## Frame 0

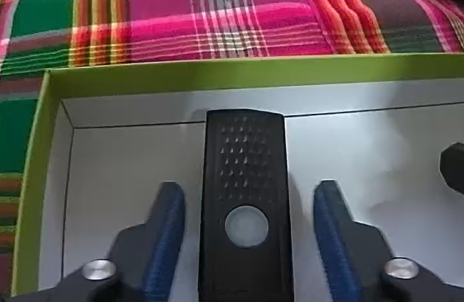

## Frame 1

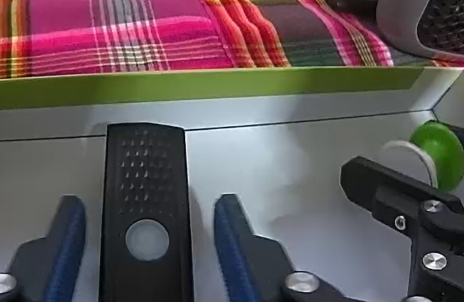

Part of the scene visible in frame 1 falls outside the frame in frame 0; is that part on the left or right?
right
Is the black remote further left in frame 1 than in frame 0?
yes
